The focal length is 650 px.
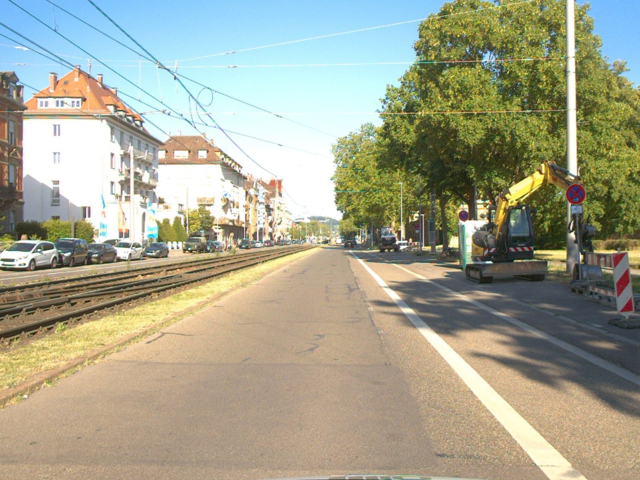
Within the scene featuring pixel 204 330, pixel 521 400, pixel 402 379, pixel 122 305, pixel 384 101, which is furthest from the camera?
pixel 384 101

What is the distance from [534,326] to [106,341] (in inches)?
302

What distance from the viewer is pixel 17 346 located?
960 cm

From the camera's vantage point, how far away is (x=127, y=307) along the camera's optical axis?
49.3 feet

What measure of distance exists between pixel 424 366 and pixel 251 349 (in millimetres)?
2525

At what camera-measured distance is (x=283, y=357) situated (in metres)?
8.63

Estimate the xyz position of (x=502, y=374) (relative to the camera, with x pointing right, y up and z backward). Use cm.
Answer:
(221, -155, -774)

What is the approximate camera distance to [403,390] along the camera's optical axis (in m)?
6.66

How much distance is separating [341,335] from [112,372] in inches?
159

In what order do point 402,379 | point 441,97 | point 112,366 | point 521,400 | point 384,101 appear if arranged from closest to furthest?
point 521,400, point 402,379, point 112,366, point 441,97, point 384,101

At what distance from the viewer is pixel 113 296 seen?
17.3 metres

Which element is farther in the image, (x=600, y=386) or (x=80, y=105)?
(x=80, y=105)

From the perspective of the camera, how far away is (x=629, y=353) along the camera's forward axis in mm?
9120

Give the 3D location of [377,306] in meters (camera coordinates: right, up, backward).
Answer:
(1.34, -1.48, -15.02)

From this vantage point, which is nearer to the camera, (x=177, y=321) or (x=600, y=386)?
(x=600, y=386)

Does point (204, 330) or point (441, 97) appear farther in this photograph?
point (441, 97)

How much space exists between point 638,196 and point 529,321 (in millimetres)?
39678

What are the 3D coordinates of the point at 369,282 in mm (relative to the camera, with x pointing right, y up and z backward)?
(1774, -1467, -23215)

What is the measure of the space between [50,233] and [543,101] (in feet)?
144

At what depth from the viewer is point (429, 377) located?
24.2ft

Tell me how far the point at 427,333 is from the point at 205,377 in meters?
4.73

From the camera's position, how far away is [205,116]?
23373 mm

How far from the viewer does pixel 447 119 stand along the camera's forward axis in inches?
1169
